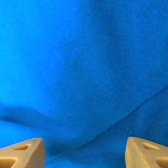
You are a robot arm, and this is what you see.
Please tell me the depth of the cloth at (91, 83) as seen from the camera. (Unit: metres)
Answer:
0.096 metres, roughly.
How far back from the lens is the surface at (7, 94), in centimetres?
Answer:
Depth: 12.2 centimetres.
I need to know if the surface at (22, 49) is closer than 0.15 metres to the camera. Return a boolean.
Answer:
true
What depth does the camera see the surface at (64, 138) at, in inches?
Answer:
Around 4.5 inches.
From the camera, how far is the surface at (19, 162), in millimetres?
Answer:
70 millimetres from the camera.
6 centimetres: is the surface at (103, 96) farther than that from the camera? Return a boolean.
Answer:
true
